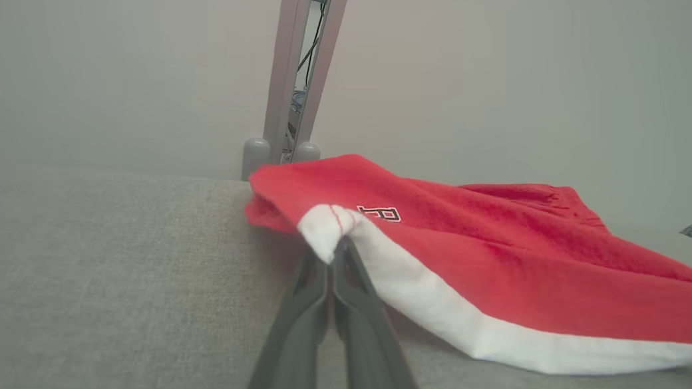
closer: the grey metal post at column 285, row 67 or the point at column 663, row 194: the grey metal post at column 285, row 67
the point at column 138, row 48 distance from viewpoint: 37 centimeters
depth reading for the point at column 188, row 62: 39 centimeters
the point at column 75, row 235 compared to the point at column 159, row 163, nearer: the point at column 75, row 235
